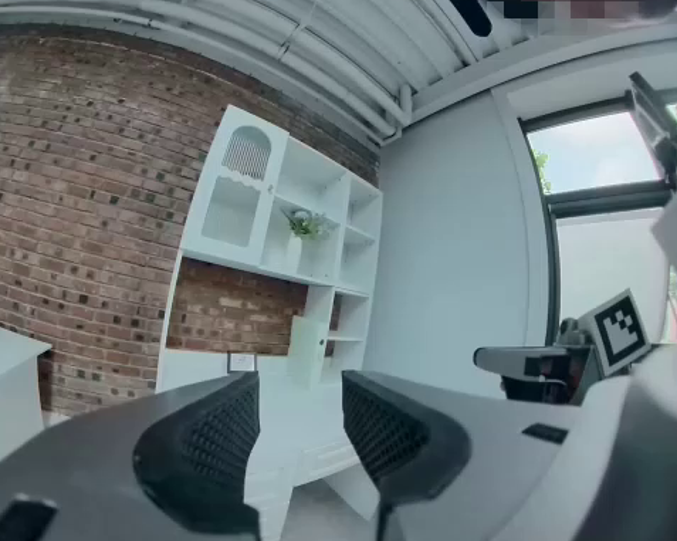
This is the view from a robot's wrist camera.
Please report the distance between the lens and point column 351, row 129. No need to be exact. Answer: It's 65 inches away.
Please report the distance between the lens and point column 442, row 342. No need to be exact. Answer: It's 49 inches away.
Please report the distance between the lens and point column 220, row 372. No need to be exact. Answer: It's 35 inches away.
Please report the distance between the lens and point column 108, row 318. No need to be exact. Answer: It's 24 inches away.
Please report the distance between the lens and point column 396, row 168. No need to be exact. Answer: It's 69 inches away.
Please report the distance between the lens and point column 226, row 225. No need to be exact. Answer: It's 29 inches away.
